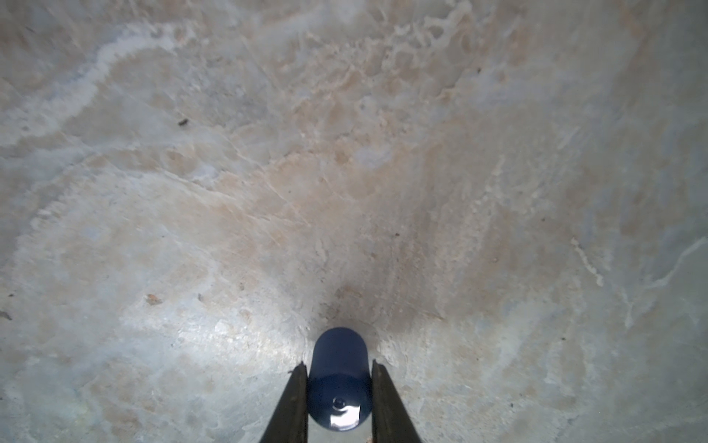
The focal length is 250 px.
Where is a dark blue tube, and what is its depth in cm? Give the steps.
Pixel: (340, 379)
Opposite edges: (308, 381), (369, 377)
Apparent span = √((369 - 308)² + (381 - 377)²) = 61 px
Physical span ≈ 2.1 cm
Depth = focal length × physical span / apparent span = 250 × 2.1 / 61 = 8.6 cm
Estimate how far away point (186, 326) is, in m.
0.11
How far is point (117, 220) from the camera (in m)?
0.10
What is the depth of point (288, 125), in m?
0.09
